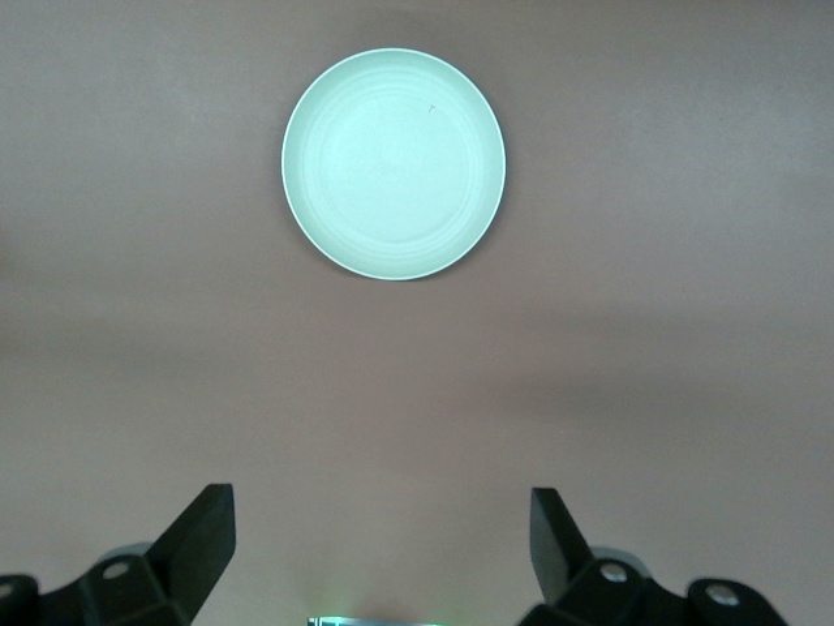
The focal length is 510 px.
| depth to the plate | 52.8 cm |
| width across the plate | 22.9 cm |
